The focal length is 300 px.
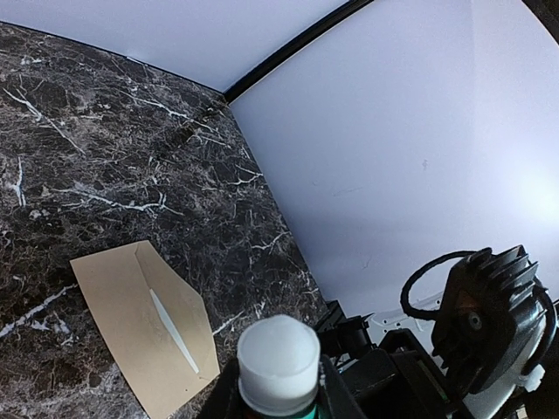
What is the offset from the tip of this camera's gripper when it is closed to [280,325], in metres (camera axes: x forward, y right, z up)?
(-0.021, 0.000, 0.026)

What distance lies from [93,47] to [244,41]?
1.358ft

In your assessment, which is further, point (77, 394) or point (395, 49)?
point (395, 49)

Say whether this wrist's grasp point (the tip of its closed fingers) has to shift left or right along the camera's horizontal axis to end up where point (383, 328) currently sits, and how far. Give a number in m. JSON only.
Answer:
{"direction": "right", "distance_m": 0.199}

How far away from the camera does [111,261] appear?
33.6 centimetres

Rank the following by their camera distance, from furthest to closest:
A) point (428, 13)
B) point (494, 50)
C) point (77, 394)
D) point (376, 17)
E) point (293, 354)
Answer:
point (376, 17) > point (428, 13) > point (494, 50) > point (77, 394) > point (293, 354)

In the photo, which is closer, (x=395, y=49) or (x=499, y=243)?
(x=499, y=243)

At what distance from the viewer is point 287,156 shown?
877mm

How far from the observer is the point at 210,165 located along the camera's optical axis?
0.643 m

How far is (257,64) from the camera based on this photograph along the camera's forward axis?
86.8cm

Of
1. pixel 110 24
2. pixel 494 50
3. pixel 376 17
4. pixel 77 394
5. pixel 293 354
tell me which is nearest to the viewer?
pixel 293 354

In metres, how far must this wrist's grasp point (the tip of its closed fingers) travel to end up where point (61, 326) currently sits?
0.285

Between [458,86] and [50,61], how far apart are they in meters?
0.902

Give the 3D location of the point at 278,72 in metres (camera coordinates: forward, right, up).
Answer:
(0.876, 0.019, 0.433)

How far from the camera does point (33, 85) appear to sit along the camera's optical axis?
0.330 meters

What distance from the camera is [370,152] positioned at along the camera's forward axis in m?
0.758

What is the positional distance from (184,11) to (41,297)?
619 mm

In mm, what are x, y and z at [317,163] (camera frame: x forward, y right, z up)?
(833, 128, 132)

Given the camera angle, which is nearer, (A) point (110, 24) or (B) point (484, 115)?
(A) point (110, 24)

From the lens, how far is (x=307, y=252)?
86.0 cm

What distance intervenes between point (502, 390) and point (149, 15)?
77.2 centimetres

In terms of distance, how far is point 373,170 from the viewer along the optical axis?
0.759 metres

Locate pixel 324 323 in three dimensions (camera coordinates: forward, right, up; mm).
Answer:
(691, 128, -276)

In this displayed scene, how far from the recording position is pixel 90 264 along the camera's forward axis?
31.1 cm

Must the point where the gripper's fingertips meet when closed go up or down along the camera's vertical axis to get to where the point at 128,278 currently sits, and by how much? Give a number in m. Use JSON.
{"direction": "down", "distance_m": 0.031}

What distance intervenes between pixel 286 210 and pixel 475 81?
25.77 inches

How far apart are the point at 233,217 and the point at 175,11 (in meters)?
0.479
